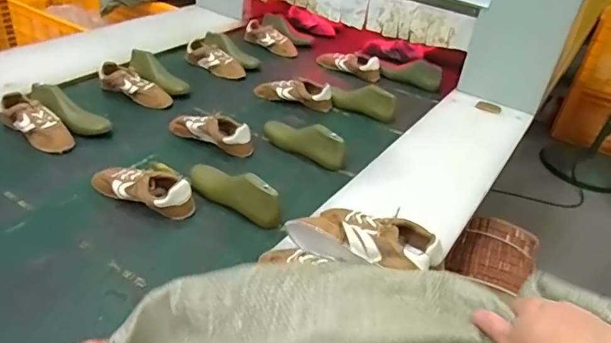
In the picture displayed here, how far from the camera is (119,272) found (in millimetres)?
838

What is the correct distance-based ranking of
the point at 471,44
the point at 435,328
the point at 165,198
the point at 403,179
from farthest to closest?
1. the point at 471,44
2. the point at 403,179
3. the point at 165,198
4. the point at 435,328

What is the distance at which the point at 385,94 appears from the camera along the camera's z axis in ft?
4.491

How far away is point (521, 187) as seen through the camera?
2.552 m

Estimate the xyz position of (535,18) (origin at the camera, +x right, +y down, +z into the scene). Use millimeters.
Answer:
(625, -417, 1341)

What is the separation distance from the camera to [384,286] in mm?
420

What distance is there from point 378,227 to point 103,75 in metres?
0.918

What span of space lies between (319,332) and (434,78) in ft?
4.360

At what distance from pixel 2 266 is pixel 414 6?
128.5 cm

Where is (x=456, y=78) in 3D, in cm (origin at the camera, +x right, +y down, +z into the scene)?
(47.2, -29.0, 153.8)

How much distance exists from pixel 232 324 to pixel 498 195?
6.472 ft

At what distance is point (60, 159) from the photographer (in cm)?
108.4

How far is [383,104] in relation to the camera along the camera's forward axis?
137.8cm

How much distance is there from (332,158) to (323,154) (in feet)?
0.084

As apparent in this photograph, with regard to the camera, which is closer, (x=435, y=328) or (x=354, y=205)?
(x=435, y=328)

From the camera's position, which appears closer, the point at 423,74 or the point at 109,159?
the point at 109,159

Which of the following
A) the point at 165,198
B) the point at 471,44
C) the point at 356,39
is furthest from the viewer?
the point at 356,39

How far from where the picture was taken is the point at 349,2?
1638 mm

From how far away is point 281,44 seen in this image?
1754 mm

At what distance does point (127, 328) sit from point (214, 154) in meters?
0.755

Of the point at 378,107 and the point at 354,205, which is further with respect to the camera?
the point at 378,107

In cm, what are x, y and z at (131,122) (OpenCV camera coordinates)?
(-44.6, -12.7, 126.4)

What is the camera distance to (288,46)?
69.27 inches
